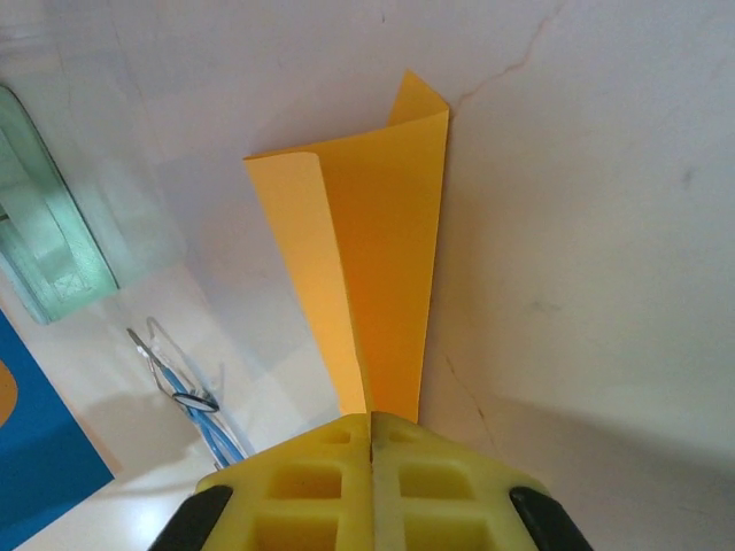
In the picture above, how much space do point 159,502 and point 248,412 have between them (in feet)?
1.556

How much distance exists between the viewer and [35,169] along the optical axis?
0.457 meters

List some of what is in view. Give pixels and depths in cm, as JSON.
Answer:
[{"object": "sheet", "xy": [373, 265], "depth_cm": 11.2}]

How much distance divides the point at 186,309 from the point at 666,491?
0.314 m

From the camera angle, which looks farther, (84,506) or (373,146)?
(84,506)

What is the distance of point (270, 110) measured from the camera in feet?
0.417

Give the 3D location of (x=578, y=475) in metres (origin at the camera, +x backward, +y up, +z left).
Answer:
(-0.106, -0.047, -0.050)

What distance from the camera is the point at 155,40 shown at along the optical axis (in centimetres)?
15.9

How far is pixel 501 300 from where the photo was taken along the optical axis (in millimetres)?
97

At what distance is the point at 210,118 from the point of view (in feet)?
0.514

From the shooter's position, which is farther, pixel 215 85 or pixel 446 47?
pixel 215 85

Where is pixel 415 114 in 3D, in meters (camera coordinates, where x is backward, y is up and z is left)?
(-0.089, 0.032, -0.010)

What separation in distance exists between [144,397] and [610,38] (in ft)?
2.529

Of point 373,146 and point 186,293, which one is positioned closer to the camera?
point 373,146

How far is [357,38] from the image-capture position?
0.299 ft

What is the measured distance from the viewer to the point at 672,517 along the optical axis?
0.299 feet

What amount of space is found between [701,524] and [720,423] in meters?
0.028

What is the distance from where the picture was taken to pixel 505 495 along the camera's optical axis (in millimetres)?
61
